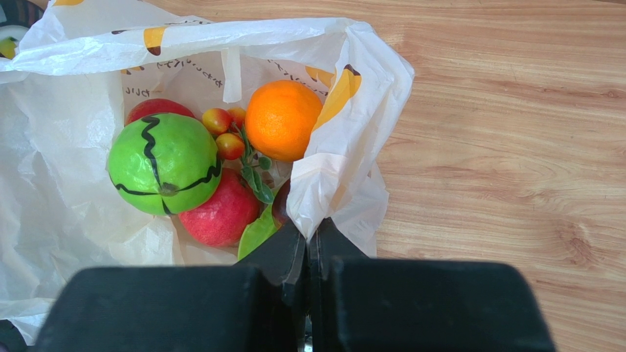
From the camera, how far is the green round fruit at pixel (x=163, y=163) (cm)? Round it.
22
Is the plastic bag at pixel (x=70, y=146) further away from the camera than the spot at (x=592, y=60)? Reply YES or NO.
NO
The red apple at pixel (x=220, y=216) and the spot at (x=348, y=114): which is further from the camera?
red apple at pixel (x=220, y=216)
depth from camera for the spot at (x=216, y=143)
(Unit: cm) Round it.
28
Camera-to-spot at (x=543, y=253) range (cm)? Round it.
29
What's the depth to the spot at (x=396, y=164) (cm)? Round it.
33
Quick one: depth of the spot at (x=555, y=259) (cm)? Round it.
29
